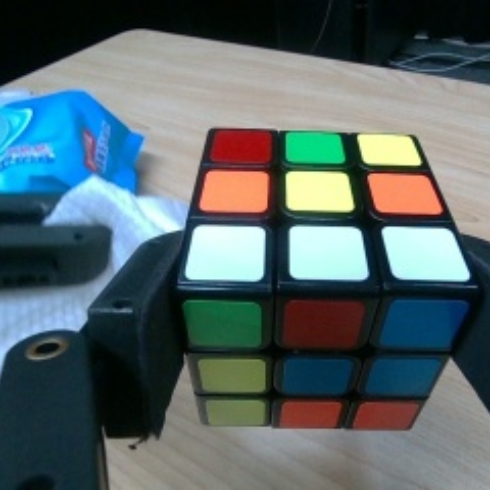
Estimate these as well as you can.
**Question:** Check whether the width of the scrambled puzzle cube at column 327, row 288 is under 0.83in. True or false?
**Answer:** false

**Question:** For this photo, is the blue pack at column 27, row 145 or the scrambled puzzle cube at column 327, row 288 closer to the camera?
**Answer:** scrambled puzzle cube

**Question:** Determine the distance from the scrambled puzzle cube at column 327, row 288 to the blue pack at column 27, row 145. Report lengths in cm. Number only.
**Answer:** 23.3

